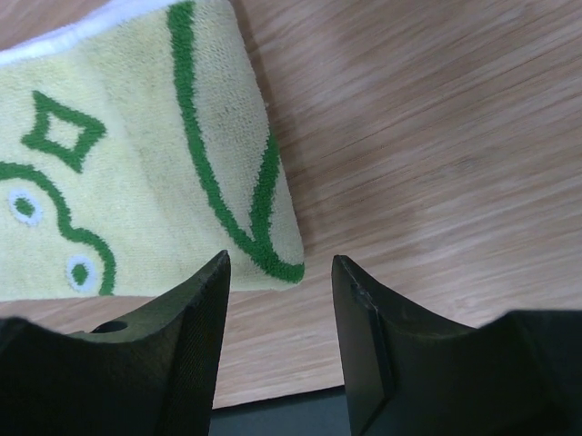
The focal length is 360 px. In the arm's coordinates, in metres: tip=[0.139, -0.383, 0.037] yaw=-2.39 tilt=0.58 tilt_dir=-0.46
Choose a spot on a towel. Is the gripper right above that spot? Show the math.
Towel: pixel (140, 161)
Spot straight below the gripper: (288, 254)
Offset right in the picture ≈ -0.066 m
Offset up in the picture ≈ 0.040 m
Picture right, in the arm's axes = (cos(yaw), sin(yaw)) = (cos(-2.39), sin(-2.39)) = (-0.731, -0.683)
Picture up, in the arm's axes = (-sin(yaw), cos(yaw)) = (0.683, -0.731)
Move = offset right × picture right + offset up × picture up = -0.066 × (-0.731, -0.683) + 0.040 × (0.683, -0.731) = (0.076, 0.016) m
Goal = tip + move = (0.139, -0.383) + (0.076, 0.016) = (0.215, -0.367) m
Length of the move = √(0.076² + 0.016²) = 0.078 m
Lined up (within 0.02 m)? 0.078 ≥ 0.02, so no
